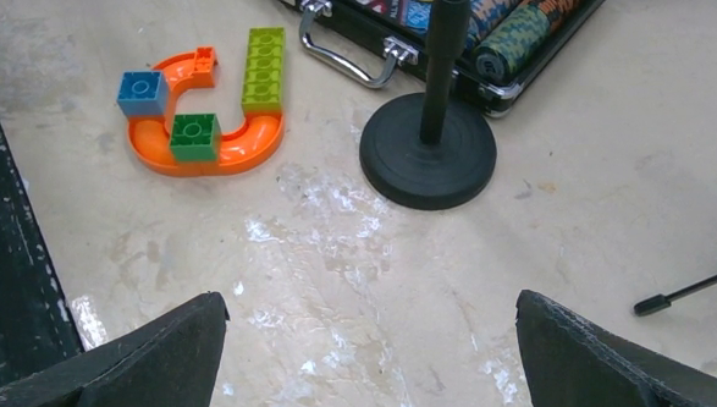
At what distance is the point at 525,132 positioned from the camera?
0.447 meters

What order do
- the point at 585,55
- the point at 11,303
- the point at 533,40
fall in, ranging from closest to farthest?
the point at 11,303
the point at 533,40
the point at 585,55

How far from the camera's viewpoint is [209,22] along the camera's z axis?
52.7cm

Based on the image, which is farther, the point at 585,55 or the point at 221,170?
the point at 585,55

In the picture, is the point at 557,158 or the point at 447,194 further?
the point at 557,158

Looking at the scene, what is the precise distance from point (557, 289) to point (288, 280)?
0.192 meters

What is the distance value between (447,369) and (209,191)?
8.93 inches

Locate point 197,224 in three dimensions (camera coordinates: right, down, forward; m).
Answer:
(-0.122, 0.016, 0.406)

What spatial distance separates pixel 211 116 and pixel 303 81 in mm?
104

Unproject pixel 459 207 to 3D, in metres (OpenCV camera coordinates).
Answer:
(0.079, 0.003, 0.409)

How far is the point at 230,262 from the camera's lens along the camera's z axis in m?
0.388

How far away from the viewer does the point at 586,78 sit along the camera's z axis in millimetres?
479

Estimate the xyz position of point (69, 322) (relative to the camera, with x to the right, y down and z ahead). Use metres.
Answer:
(-0.199, 0.082, 0.364)

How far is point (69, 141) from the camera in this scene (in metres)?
0.452

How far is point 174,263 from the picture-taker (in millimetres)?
389

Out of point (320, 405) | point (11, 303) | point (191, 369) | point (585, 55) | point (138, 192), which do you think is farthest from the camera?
point (585, 55)

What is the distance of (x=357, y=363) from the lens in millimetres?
346

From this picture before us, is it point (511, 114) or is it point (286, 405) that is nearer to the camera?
point (286, 405)

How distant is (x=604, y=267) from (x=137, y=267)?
341 mm

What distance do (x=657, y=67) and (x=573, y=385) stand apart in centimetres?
47.4

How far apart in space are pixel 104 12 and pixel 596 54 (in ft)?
1.560

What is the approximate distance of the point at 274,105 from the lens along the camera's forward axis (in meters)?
0.435

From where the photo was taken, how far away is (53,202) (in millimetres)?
419
